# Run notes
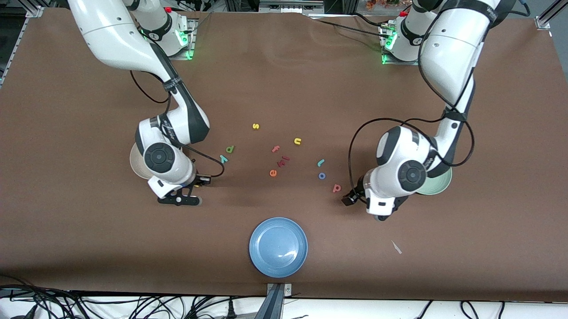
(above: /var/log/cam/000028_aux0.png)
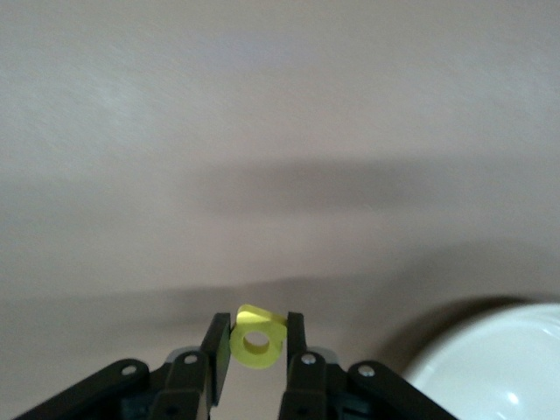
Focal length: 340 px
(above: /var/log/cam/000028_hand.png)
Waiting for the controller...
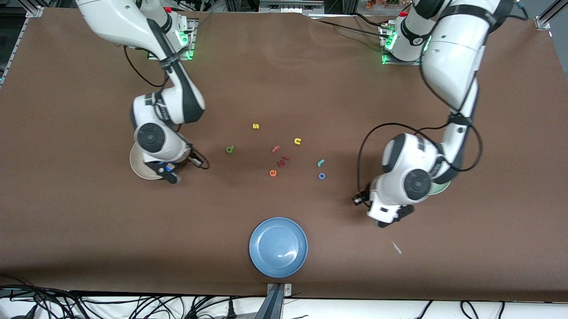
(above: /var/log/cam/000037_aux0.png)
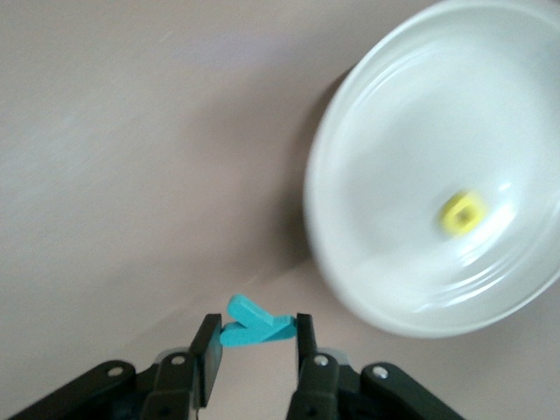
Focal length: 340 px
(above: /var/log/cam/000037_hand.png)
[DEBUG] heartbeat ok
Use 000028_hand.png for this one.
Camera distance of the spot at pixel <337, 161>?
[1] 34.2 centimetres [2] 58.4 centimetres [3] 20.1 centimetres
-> [3]
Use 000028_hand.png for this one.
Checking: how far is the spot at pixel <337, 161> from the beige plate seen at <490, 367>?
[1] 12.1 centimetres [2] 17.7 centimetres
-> [2]
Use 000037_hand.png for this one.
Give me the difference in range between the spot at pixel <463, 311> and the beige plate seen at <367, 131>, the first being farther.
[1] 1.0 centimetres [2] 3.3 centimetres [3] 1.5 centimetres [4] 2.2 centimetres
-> [2]
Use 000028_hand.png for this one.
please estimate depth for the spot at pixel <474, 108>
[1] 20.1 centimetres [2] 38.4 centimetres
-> [1]
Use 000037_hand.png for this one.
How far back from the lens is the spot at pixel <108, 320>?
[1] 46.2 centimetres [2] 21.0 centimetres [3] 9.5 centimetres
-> [2]
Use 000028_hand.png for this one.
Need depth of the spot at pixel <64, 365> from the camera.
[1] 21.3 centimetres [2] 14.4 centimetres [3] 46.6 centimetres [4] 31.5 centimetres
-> [1]
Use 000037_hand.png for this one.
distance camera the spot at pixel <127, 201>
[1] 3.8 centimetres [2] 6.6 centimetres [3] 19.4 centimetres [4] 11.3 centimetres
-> [3]
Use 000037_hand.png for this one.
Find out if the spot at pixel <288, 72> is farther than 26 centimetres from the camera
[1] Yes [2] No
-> [2]
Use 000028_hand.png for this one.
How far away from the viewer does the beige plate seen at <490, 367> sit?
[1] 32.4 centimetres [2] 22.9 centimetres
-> [2]
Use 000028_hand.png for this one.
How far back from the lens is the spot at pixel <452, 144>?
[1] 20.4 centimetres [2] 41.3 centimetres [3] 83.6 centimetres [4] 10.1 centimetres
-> [1]
